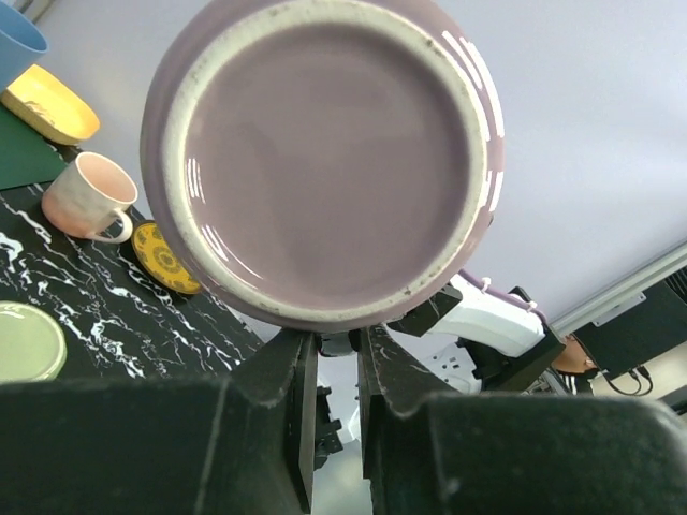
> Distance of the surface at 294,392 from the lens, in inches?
Approximately 3.1 in.
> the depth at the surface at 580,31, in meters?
The surface at 580,31 sits about 0.638 m away.
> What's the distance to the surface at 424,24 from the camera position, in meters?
Estimated at 0.083 m.
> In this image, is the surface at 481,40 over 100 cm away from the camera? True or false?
false
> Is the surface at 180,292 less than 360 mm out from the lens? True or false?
false
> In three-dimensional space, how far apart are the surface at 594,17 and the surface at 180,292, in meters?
That's roughly 0.774 m.
